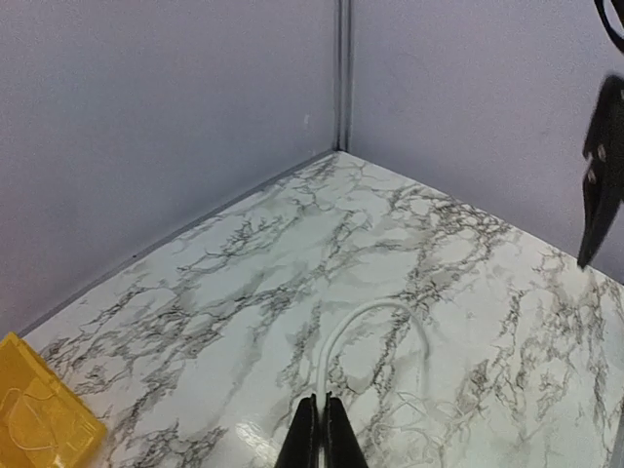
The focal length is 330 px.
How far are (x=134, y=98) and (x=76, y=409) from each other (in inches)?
16.00

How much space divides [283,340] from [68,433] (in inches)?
11.61

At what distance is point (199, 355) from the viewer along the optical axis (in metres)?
0.361

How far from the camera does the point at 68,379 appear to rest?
31.6 cm

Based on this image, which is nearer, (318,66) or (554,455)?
(554,455)

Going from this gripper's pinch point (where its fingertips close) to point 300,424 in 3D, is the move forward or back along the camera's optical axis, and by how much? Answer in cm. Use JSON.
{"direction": "back", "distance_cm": 1.8}

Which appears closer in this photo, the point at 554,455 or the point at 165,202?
the point at 554,455

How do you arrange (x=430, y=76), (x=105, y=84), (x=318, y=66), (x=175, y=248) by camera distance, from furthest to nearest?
(x=318, y=66)
(x=430, y=76)
(x=175, y=248)
(x=105, y=84)

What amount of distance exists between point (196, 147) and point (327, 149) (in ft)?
1.157

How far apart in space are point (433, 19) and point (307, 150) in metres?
0.398

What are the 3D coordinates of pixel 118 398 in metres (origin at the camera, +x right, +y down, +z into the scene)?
(-0.235, 0.185, 0.308)

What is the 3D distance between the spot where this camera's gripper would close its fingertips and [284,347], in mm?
291

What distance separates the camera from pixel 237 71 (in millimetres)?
504

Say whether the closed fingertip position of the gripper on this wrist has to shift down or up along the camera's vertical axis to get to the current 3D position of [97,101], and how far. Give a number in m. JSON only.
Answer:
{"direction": "up", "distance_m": 0.244}

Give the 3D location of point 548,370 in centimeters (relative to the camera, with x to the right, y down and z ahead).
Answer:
(28.8, 16.2, 32.1)

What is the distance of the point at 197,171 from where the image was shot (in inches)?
21.32

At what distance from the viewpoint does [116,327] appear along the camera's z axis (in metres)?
0.386

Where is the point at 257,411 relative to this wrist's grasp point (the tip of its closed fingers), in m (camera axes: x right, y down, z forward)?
(-0.064, 0.126, 0.217)

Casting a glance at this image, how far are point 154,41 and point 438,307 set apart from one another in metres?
0.545

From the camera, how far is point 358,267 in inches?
18.46

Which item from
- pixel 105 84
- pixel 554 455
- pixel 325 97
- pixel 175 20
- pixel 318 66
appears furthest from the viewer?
pixel 325 97

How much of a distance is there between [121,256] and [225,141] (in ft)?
0.898

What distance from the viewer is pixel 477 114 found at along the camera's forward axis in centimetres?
54.0

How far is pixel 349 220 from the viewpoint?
553 millimetres

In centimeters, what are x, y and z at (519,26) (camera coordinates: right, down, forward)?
(33.4, -35.5, 39.6)

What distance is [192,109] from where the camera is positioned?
0.479 meters
